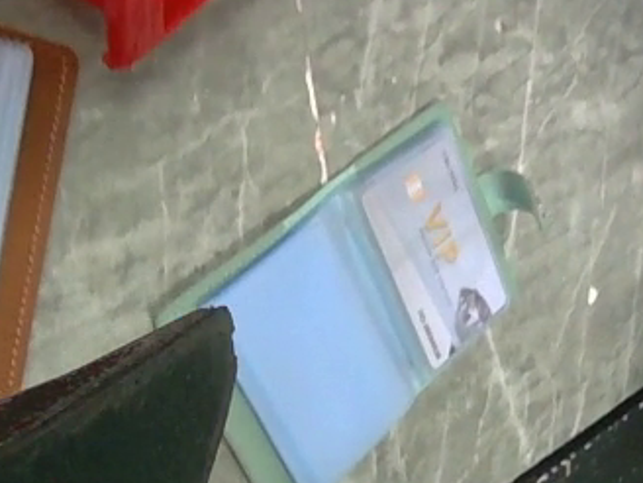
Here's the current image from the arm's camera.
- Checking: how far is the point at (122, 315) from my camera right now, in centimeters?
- About 28.9 cm.
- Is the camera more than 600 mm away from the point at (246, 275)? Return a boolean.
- false
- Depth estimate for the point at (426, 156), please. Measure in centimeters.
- I'd estimate 35.3 cm.
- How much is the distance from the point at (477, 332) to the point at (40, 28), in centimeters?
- It comes to 21.3 cm.
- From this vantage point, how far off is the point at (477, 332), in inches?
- It's roughly 14.9 in from the lens.
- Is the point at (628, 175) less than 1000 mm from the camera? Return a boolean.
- true
